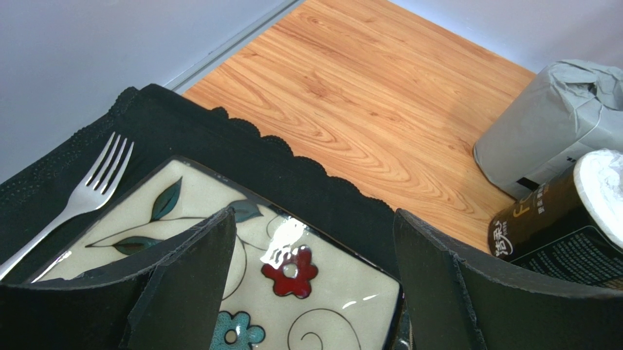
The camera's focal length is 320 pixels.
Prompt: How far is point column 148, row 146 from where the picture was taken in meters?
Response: Approximately 0.265 m

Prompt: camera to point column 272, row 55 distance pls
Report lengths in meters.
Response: Approximately 0.384 m

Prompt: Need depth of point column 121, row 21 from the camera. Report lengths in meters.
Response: Approximately 0.292 m

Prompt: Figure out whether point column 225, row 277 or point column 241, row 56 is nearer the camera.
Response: Point column 225, row 277

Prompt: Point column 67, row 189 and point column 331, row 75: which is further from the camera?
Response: Point column 331, row 75

